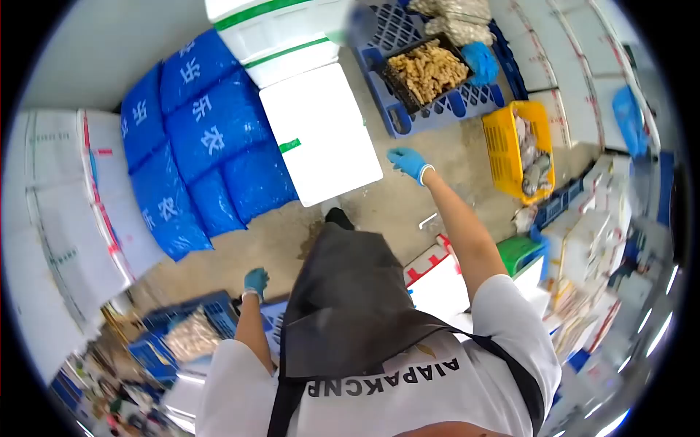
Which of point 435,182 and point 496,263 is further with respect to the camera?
point 435,182

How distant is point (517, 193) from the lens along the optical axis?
1.187 m

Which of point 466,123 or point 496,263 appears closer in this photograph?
point 496,263

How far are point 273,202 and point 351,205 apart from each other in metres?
0.521

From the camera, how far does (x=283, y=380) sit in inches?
6.92

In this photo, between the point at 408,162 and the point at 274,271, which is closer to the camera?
the point at 408,162

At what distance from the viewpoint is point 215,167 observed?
3.056ft

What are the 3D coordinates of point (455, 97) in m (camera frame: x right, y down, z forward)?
(0.705, -0.760, 1.165)

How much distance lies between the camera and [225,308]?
4.223ft

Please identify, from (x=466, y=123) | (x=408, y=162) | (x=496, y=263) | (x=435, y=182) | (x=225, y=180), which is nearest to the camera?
(x=496, y=263)

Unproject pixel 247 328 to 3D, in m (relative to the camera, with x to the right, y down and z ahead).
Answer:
(-0.208, 0.240, 0.403)

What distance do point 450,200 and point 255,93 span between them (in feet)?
2.892

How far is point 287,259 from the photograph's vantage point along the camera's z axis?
1.385 meters

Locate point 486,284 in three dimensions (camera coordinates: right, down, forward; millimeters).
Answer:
(215, 105, 283)

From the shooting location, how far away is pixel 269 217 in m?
1.272

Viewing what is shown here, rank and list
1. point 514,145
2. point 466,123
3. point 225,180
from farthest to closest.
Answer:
point 466,123 → point 514,145 → point 225,180

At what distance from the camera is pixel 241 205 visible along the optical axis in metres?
1.048

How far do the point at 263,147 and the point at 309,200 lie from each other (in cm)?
32.8

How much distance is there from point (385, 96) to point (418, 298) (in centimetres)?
112.9

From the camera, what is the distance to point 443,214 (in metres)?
0.459

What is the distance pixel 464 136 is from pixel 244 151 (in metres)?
1.432

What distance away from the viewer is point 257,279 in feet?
2.008

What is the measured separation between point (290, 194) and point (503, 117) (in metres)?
1.413
